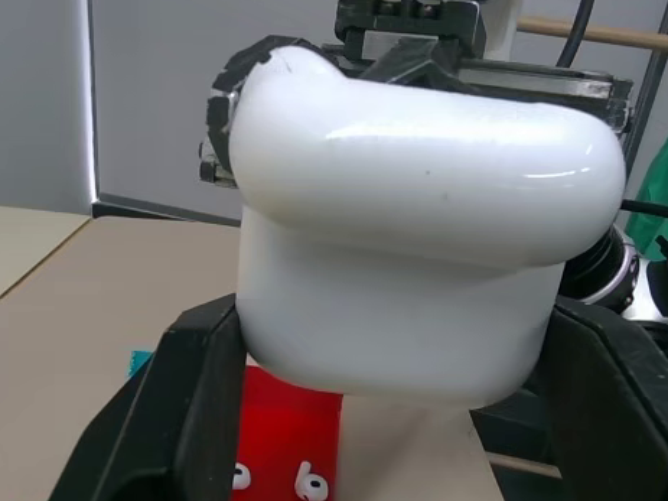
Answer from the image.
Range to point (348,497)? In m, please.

Roughly 0.288 m

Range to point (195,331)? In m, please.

Roughly 0.082 m

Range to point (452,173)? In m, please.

Roughly 0.068 m

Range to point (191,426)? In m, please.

Roughly 0.063 m

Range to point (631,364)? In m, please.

Roughly 0.071 m

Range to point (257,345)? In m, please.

Roughly 0.091 m

